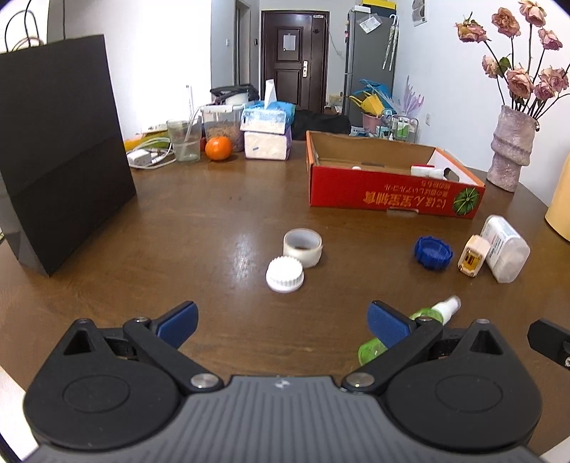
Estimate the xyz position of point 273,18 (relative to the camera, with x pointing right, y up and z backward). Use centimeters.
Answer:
(-17.8, 384.2, -349.8)

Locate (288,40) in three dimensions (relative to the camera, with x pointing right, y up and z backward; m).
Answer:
(0.078, 3.469, -3.746)

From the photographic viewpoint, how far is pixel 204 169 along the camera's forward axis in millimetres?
556

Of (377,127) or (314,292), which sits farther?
(377,127)

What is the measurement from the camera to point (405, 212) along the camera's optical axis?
422mm

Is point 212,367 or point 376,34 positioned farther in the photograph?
point 376,34

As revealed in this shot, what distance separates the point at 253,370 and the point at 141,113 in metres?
3.375

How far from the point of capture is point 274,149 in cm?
58.9

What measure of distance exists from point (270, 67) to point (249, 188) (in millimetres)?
4679

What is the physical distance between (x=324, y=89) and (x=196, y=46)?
2.694 metres

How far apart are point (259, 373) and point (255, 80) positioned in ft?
15.598

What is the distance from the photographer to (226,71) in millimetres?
2772

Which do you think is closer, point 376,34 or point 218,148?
point 218,148

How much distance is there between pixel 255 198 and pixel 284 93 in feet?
15.356

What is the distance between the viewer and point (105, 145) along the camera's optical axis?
14.15 inches

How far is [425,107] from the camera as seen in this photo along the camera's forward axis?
5.655 ft

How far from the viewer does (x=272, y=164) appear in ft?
1.901

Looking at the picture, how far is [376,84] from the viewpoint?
2308mm

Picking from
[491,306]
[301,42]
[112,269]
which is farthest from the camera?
[301,42]

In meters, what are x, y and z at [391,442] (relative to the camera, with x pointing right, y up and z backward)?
(0.021, -0.040, -0.037)

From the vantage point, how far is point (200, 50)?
2187mm

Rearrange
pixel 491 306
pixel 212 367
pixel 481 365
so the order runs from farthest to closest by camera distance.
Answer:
pixel 491 306 > pixel 212 367 > pixel 481 365

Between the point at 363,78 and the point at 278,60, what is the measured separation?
2.165m
